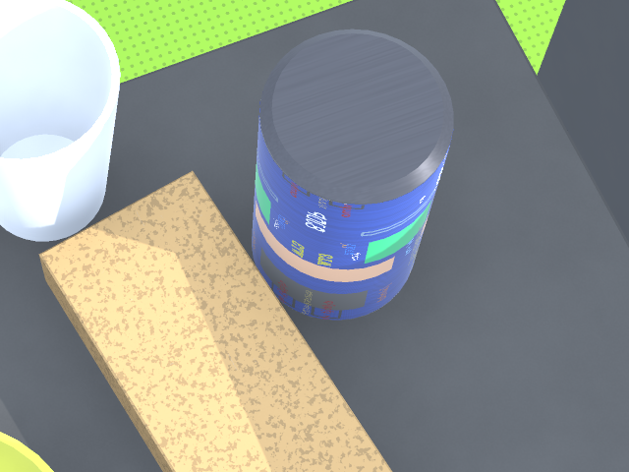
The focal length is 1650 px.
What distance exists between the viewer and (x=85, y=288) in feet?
2.038

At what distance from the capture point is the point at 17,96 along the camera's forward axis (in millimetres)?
646

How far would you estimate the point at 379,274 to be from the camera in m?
0.612

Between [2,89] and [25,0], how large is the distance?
53mm

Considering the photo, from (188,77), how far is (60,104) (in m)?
0.063

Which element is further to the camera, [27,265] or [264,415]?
[27,265]

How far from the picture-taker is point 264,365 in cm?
61.3

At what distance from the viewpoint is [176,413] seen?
604 millimetres

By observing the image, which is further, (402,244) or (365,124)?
(402,244)

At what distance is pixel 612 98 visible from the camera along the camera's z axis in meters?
0.823

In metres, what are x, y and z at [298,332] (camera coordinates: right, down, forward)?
(-0.006, 0.036, 0.619)

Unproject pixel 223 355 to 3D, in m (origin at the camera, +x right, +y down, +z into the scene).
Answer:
(-0.034, 0.045, 0.614)

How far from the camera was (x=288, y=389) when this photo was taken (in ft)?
2.002

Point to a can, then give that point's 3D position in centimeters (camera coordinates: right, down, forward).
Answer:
[347, 170], at (1.1, -2.2, 54.4)

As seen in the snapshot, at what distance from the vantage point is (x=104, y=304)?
2.031 feet

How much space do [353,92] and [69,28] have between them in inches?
4.63

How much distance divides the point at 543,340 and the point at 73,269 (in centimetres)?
18.7

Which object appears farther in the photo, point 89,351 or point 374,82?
point 89,351
